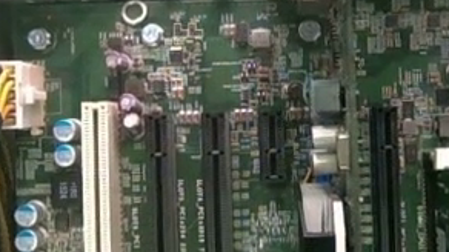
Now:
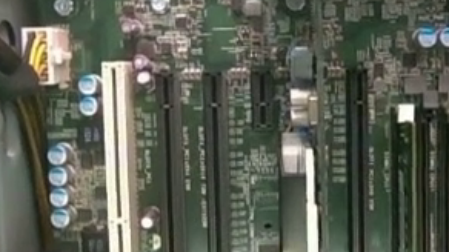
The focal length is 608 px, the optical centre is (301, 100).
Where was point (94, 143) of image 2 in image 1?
[71, 200]
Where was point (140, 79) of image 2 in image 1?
[127, 122]
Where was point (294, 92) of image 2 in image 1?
[316, 131]
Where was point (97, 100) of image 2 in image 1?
[75, 148]
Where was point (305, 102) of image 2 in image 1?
[331, 142]
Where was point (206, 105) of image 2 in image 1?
[206, 153]
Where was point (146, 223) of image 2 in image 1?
out of view
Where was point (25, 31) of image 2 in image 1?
out of view
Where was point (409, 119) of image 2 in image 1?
out of view
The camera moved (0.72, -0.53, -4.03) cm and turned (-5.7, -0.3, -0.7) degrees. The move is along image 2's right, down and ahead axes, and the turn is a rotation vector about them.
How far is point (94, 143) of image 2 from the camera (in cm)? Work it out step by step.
Match in image 1: (71, 200)
Lens distortion: small
Corrected for the turn = (71, 200) rotated by (5.7, 0.3, 0.7) degrees = (76, 136)
Parallax in x = 76 - 94 = -18 px
Pixels from centre = 76 - 301 = -225 px
Depth = (focal length * move right - pixels from centre * move ahead) / parallax = (608 * 0.72 - (-225) * (-4.03)) / (-18) = (437.76 - 906.75) / (-18) = -468.99 / (-18) = 26.1 cm
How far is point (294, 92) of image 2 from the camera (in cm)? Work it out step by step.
Match in image 1: (316, 131)
Lens distortion: small
Corrected for the turn = (316, 131) rotated by (5.7, 0.3, 0.7) degrees = (319, 71)
Parallax in x = 319 - 294 = 25 px
Pixels from centre = 319 - 301 = 18 px
Depth = (focal length * move right - pixels from centre * move ahead) / parallax = (608 * 0.72 - 18 * (-4.03)) / 25 = (437.76 - (-72.54)) / 25 = 510.3 / 25 = 20.4 cm
